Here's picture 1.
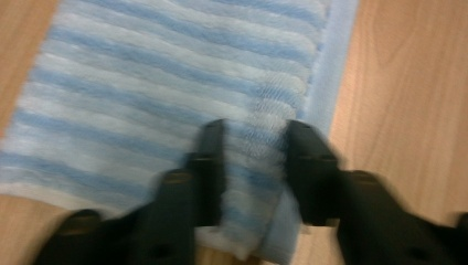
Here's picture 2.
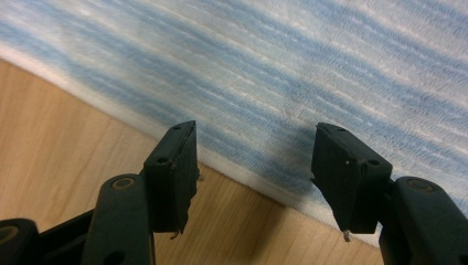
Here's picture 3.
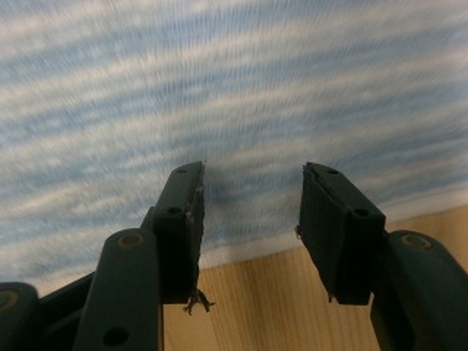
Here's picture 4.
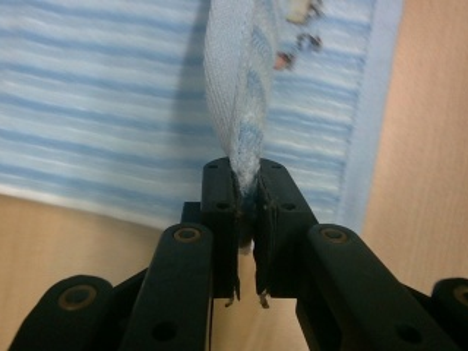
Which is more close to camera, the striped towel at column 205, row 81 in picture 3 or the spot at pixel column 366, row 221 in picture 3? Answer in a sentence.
The closer one is the spot at pixel column 366, row 221 in picture 3.
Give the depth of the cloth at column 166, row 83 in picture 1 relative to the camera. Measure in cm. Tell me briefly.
12.4 centimeters, roughly.
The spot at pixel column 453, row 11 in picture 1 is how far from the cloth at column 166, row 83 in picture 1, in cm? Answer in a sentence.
It's about 16.5 centimeters.
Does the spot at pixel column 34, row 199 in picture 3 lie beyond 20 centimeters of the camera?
no
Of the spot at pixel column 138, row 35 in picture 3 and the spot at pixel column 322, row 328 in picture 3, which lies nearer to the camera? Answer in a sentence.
The spot at pixel column 138, row 35 in picture 3 is closer.
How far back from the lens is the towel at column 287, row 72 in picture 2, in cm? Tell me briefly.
Roughly 11.4 centimeters from the viewpoint.
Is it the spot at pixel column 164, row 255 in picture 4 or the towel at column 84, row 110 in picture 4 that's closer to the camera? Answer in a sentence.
The spot at pixel column 164, row 255 in picture 4 is closer to the camera.
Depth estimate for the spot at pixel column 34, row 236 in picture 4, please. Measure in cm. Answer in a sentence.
The depth is 17.0 centimeters.
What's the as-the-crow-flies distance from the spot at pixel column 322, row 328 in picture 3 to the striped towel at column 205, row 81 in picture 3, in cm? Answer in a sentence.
I'd say 11.2 centimeters.
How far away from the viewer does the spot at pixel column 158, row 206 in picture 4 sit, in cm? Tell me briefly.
Close to 16.8 centimeters.
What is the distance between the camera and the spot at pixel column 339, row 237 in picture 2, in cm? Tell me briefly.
Roughly 12.0 centimeters.
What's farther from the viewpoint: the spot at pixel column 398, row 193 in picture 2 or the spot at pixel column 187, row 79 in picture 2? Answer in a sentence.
The spot at pixel column 187, row 79 in picture 2 is the farther one.
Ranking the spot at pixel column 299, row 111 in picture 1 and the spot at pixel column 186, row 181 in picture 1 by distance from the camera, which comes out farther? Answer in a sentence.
The spot at pixel column 299, row 111 in picture 1 is deeper.
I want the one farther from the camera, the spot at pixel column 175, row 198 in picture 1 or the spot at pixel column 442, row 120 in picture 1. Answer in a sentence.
My answer is the spot at pixel column 442, row 120 in picture 1.
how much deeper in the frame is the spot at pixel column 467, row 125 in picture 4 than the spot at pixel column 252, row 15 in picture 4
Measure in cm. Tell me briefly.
Estimated 5.0 centimeters.
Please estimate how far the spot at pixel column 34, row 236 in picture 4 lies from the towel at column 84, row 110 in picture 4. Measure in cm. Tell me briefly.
About 7.6 centimeters.
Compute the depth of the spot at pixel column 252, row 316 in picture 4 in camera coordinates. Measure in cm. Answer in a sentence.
That's 16.2 centimeters.
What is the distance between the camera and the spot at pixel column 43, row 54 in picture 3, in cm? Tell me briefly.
About 10.3 centimeters from the camera.
